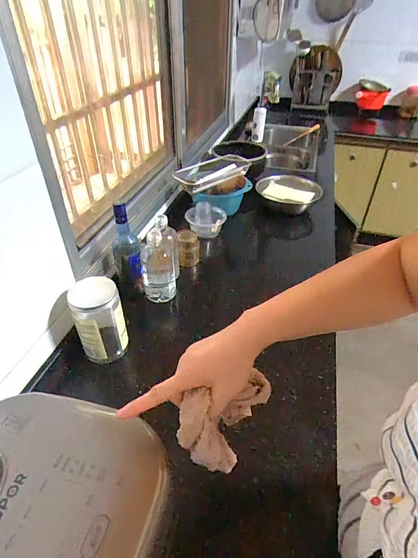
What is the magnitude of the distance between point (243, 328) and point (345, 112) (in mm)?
2297

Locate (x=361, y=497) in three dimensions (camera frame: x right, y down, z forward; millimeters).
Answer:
(194, 278, 440)

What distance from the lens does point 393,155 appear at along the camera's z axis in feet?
6.60

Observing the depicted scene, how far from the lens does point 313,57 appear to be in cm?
205.9

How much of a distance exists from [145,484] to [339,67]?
261.0 cm

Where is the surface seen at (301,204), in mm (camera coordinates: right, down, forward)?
(333, -269, 1245)

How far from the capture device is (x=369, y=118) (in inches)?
87.29

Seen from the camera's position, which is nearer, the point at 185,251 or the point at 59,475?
the point at 59,475

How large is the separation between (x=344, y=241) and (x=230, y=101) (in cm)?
143.1

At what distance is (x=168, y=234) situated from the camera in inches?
35.94

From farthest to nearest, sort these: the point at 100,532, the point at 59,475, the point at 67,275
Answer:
the point at 67,275 → the point at 59,475 → the point at 100,532

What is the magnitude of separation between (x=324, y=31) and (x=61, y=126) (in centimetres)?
205.1

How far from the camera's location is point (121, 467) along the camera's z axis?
0.37 m

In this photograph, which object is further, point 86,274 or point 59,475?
point 86,274

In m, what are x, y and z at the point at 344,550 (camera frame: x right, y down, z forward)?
(0.173, 0.346, 0.441)

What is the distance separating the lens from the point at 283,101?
7.821ft

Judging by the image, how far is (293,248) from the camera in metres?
1.37

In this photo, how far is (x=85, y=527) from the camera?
32.4 cm

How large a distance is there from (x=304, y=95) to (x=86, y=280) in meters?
2.01

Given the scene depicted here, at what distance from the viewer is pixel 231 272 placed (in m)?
1.28

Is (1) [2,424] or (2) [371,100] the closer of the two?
(1) [2,424]

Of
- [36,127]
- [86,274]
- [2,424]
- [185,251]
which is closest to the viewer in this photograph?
[2,424]

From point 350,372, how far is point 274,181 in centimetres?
88.7
